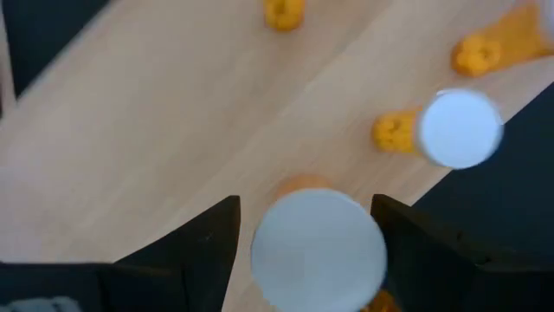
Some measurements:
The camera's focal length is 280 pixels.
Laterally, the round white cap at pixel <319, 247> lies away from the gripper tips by 3 millimeters to the right.
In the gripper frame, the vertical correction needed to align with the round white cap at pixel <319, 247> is 4 millimeters down.
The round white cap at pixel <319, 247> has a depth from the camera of 91 millimeters.
